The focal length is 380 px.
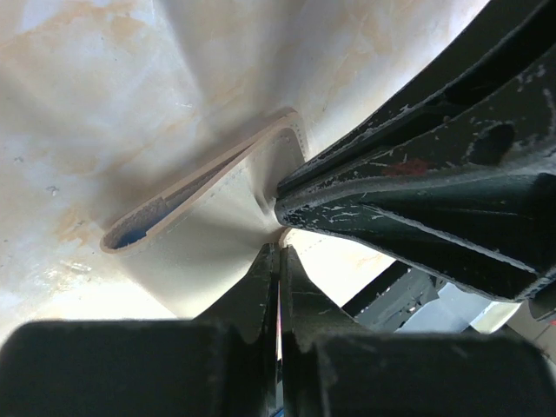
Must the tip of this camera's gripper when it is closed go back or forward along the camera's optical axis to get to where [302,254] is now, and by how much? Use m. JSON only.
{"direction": "forward", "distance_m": 0.057}

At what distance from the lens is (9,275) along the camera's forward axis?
110 millimetres

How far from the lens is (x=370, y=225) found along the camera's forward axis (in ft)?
0.400

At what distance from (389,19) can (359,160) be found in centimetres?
7.0

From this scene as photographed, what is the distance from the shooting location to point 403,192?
0.102 m

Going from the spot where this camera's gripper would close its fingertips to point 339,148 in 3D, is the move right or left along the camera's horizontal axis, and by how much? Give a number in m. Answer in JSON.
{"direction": "right", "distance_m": 0.018}

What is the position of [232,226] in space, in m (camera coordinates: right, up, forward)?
(-0.016, -0.006, 0.135)

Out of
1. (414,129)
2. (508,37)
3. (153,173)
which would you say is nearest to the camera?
(508,37)

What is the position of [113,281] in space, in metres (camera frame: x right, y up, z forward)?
(-0.060, -0.026, 0.136)

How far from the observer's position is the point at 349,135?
0.109 metres

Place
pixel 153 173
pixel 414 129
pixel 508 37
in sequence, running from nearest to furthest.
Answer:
1. pixel 508 37
2. pixel 414 129
3. pixel 153 173

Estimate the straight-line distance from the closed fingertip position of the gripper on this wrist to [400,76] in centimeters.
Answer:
9.4

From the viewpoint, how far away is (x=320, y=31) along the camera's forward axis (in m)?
0.124

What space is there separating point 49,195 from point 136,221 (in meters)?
0.027

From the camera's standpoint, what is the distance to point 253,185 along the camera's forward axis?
129 millimetres

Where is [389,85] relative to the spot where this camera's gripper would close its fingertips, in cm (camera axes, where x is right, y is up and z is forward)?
(4.8, 7.2, 1.2)

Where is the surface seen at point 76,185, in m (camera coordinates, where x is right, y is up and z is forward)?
(-0.057, 0.007, 0.106)

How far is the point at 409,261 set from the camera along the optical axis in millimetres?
121

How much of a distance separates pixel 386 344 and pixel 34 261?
4.54 inches

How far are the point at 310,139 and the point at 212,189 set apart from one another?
0.169 ft

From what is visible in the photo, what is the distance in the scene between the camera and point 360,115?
0.533ft

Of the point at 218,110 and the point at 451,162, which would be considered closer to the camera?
the point at 451,162

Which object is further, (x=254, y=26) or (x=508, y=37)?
(x=254, y=26)

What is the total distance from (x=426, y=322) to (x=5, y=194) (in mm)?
487

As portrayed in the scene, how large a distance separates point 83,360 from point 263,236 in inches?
4.54

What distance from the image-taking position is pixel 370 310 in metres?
0.331
